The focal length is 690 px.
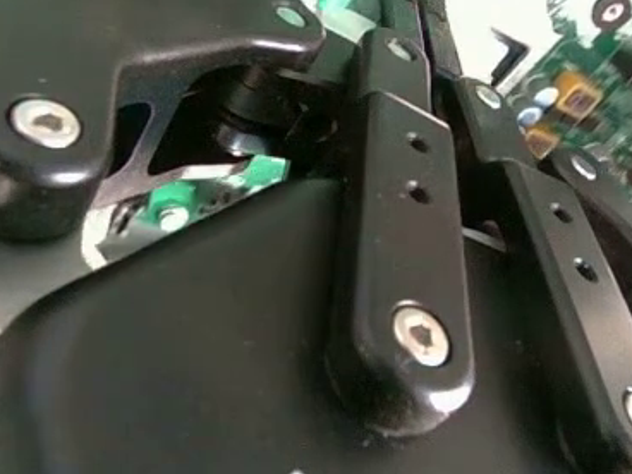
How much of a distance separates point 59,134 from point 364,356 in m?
0.040

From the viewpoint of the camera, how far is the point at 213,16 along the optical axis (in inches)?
4.12

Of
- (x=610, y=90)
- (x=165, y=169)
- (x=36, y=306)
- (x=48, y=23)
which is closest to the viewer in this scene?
(x=36, y=306)

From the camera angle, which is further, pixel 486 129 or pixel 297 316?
pixel 486 129

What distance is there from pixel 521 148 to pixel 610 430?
6.1cm

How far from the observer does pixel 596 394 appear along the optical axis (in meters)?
0.075

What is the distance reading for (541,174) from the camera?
0.110 metres

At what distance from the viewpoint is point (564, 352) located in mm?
81

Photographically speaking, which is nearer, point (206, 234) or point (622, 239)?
point (206, 234)

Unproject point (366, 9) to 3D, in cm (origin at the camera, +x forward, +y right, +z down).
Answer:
(14.7, 1.1, -5.1)

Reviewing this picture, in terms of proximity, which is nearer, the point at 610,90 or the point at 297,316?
the point at 297,316

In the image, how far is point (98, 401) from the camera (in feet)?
0.192

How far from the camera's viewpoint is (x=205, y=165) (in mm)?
116

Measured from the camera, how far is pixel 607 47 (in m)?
0.187

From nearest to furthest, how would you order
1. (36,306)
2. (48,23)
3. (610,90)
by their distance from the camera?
(36,306)
(48,23)
(610,90)

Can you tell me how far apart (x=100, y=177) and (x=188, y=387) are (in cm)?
2.7

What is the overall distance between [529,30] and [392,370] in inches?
5.36

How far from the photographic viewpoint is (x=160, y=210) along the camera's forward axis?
21.7 cm

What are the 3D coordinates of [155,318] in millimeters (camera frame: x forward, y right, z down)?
(67, -15, 8)

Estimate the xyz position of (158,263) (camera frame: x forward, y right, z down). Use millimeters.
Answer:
(72, -16, 3)

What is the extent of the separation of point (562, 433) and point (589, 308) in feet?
0.057

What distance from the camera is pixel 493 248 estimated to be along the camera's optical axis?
3.92 inches
